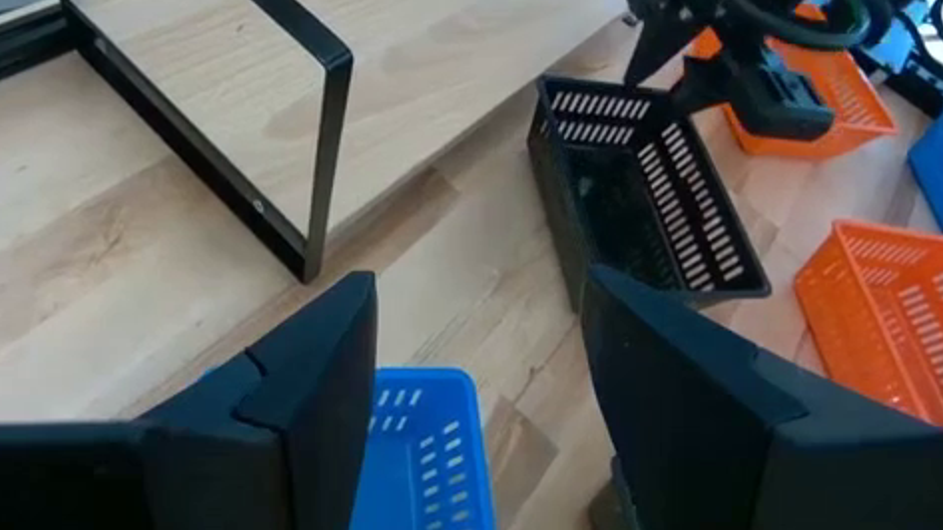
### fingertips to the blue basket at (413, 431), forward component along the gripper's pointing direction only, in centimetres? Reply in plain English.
Moving straight along its axis, the tool tip reaches the level of the blue basket at (413, 431) after 15.0 cm.

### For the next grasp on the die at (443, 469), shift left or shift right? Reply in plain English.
I can't answer that: there isn't a die in the photo.

